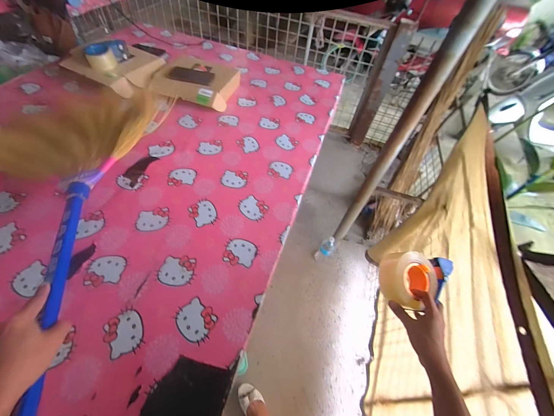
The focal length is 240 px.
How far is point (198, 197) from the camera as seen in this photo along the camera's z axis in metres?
0.715

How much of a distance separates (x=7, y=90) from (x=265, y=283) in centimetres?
128.4

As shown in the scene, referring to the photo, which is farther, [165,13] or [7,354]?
[165,13]

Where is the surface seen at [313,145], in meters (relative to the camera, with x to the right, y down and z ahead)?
(0.137, -0.232, 0.900)

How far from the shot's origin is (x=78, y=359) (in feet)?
1.531

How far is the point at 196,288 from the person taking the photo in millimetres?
564

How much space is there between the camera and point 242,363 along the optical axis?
1.209 meters

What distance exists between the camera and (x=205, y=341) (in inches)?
19.81

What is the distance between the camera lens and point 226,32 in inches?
54.93

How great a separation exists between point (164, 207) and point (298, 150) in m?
0.492

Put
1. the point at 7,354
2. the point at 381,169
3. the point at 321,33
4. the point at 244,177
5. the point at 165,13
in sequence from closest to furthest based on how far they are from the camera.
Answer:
the point at 7,354, the point at 244,177, the point at 381,169, the point at 321,33, the point at 165,13

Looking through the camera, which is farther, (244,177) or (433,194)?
(433,194)

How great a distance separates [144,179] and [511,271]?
103.9 cm

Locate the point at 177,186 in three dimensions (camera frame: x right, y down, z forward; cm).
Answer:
(-30.3, -6.5, 73.2)

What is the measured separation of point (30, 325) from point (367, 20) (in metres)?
1.501

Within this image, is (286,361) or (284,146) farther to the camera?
(286,361)

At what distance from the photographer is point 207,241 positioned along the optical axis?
0.634 meters

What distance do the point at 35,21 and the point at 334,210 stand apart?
2504mm

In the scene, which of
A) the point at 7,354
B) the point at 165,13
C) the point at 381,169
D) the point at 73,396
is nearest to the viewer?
the point at 7,354

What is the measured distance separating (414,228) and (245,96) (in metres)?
1.021

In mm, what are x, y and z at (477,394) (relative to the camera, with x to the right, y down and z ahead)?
(496, 462, 596)

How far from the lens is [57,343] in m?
0.329

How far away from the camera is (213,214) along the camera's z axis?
2.248ft
